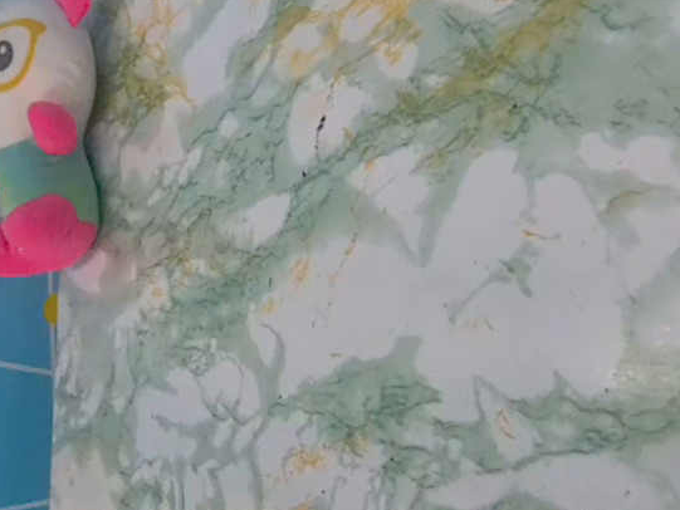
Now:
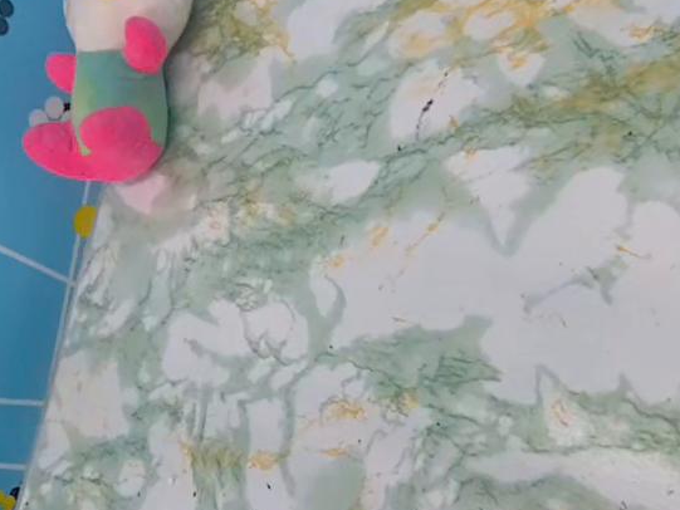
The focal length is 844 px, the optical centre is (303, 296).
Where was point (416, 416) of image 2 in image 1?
[370, 455]
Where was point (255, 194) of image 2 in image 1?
[186, 251]
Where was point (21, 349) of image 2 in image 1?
[19, 453]
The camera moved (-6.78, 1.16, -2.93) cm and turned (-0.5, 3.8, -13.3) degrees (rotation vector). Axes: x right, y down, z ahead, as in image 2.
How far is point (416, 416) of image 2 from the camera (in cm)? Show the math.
In image 1: (370, 455)
Lens distortion: small, but non-square pixels can throw off triangulation
Estimated depth: about 42.5 cm
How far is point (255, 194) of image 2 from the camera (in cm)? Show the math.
In image 1: (186, 251)
Lens distortion: small
With the camera's turn undone = (186, 251) rotated by (0.5, -3.8, 13.3) degrees = (143, 211)
Shift in x = 143 - 255 = -112 px
Pixels from centre = 143 - 303 = -160 px
Depth = (focal length * move right - pixels from centre * move ahead) / shift = (844 * (-6.78) - (-160) * (-2.93)) / (-112) = (-5722.32 - 468.8) / (-112) = -6191.12 / (-112) = 55.3 cm
